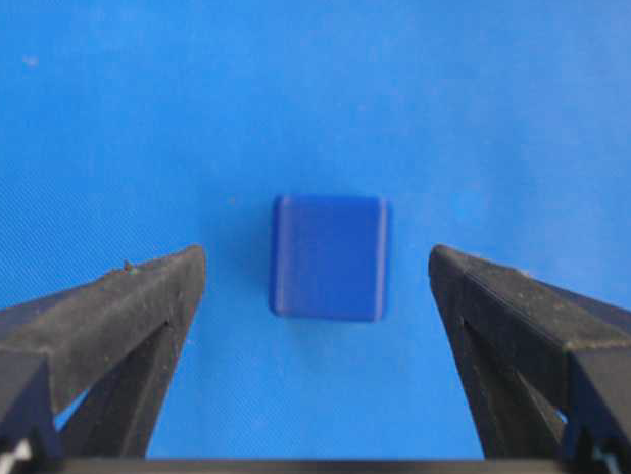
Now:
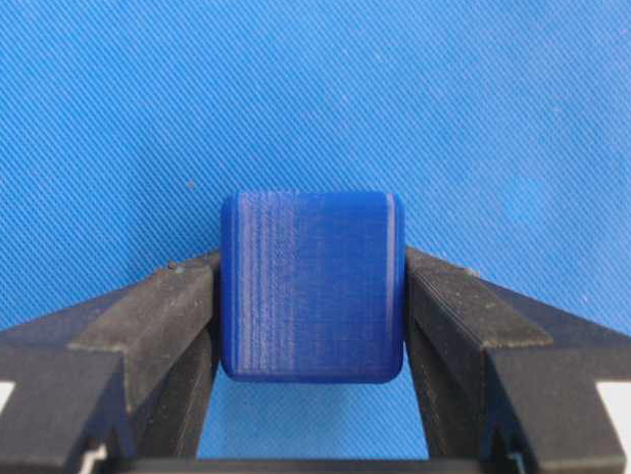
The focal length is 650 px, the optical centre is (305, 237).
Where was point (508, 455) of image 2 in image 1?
on the gripper
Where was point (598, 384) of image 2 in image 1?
moved
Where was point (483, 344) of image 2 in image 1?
on the gripper
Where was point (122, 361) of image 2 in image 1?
on the gripper
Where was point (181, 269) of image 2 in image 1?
on the gripper
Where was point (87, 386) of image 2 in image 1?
on the gripper
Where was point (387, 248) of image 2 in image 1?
moved
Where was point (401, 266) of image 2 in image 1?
moved
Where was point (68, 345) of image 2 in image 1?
on the gripper
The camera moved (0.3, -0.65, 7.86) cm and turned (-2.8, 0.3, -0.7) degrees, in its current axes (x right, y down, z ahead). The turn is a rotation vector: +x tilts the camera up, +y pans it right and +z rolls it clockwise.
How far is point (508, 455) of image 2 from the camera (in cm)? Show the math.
In image 1: it moves with the camera, so can't triangulate
Estimated depth ≈ 8.4 cm
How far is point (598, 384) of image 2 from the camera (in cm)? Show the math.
In image 1: it moved, so can't triangulate
Estimated depth ≈ 8.7 cm
